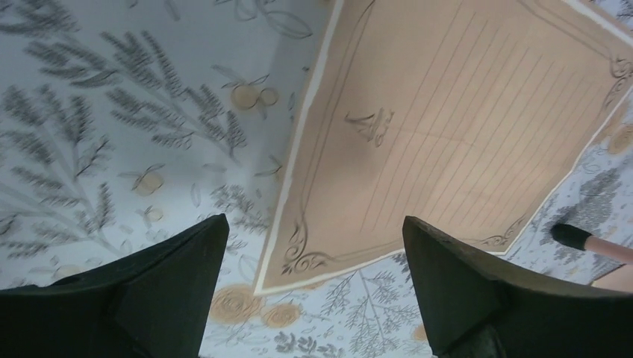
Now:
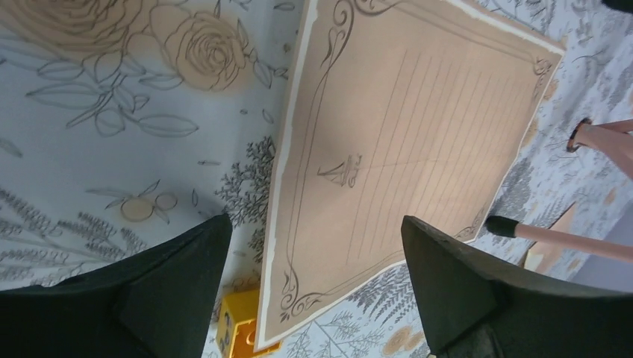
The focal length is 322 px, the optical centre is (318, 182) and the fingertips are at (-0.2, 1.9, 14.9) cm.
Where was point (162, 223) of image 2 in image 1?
[259, 117]
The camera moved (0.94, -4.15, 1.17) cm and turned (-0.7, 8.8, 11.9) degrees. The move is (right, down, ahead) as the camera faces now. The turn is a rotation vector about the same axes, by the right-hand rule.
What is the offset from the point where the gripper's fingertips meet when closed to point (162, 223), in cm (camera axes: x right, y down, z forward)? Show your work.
Same point in image 1: (259, 117)
Lens distortion: small
Corrected for the turn = (259, 117) rotated by (0.7, -8.8, -11.9) degrees = (193, 129)
Parallax in y = 129 - 223 = -94 px
Pixels from centre = 129 - 182 = -53 px
Depth = (focal length · move down - pixels from centre · move ahead) / parallax = (322 · (-4.15) - (-53) · 1.17) / (-94) = (-1336.3 - (-62.01)) / (-94) = -1274.29 / (-94) = 13.6 cm
Right of the camera = (x - centre x) · depth / focal length = (162 - 318) · 13.6 / 322 = -6.6 cm
Down from the camera = (y - centre y) · depth / focal length = (223 - 182) · 13.6 / 322 = 1.7 cm
From the fingertips = (right, down, depth) - fingertips = (-6.6, 1.7, 13.6) - (-0.2, 1.9, 14.9) = (-6.4, -0.2, -1.3) cm
Between the fingers? no
